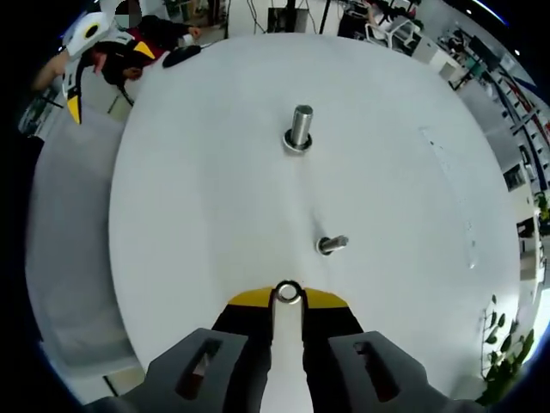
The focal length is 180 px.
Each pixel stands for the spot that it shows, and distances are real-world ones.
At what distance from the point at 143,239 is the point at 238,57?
409 millimetres

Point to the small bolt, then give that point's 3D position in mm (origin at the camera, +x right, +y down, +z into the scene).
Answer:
[333,245], at (47, 32, 161)

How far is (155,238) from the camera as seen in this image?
0.182m

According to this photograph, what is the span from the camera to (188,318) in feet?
0.520

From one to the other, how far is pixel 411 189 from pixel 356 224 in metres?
0.116

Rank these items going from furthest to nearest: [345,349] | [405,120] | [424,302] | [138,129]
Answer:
[405,120] > [138,129] > [424,302] > [345,349]

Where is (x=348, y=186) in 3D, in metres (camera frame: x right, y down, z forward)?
(0.082, -0.030, 0.213)

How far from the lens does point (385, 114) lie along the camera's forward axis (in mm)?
263

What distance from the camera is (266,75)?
0.273 m

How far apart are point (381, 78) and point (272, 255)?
463 millimetres

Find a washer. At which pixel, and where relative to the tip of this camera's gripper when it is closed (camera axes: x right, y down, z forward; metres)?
(290, 293), offset (0.002, -0.002, -0.004)

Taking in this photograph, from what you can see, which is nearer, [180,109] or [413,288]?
[413,288]

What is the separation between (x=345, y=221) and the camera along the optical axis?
0.200 m

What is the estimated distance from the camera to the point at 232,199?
0.201 metres

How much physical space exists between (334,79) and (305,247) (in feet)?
1.051

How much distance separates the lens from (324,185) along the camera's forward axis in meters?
0.211

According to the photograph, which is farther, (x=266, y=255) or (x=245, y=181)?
(x=245, y=181)

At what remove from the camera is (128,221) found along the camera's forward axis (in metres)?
0.184

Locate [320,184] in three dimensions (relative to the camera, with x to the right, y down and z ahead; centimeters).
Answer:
(4.6, -3.0, 21.1)
